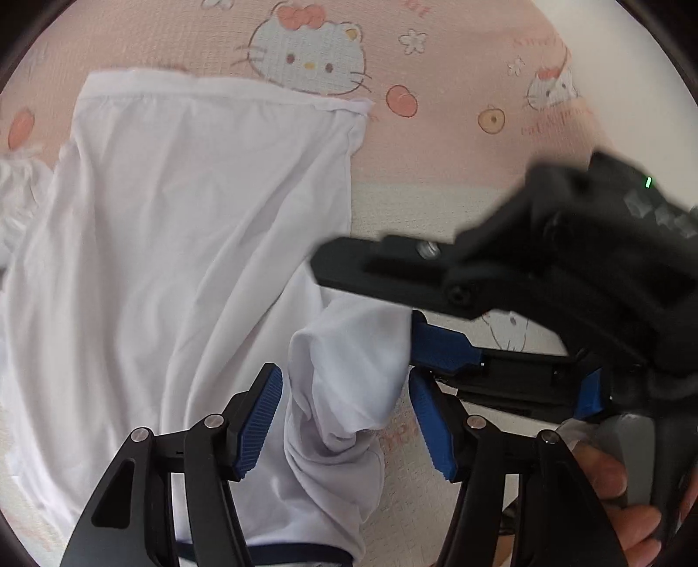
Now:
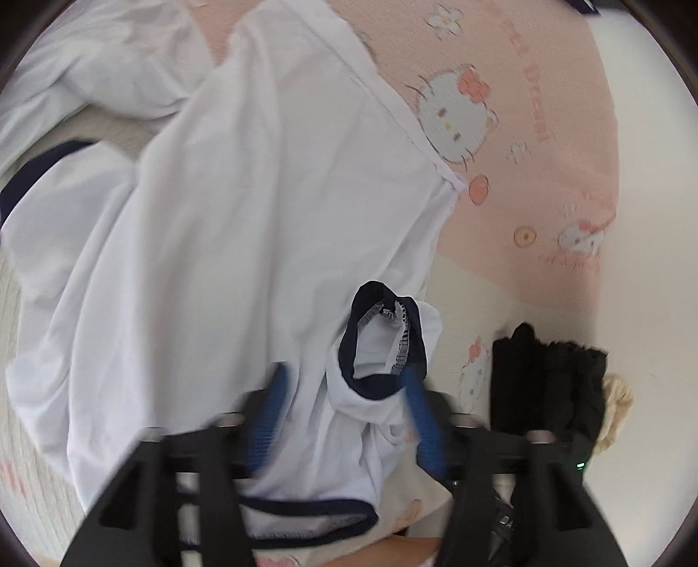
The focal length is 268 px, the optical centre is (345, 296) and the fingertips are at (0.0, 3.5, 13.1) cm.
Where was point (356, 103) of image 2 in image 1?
[178, 115]
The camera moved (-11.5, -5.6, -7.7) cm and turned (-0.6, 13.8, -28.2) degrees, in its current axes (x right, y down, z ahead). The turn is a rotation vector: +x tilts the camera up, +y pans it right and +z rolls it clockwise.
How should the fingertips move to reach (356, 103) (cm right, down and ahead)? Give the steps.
Same point in image 1: (178, 115)
Lens distortion: too large to triangulate
Depth ≈ 22.4 cm
Right of the camera ≈ 1.1 cm
Down from the camera ≈ -20.0 cm
Offset = (right, down, depth) − fingertips = (1.1, -20.0, 22.4) − (0.0, 3.5, 13.1) = (1.1, -23.5, 9.3) cm
Between the fingers? no
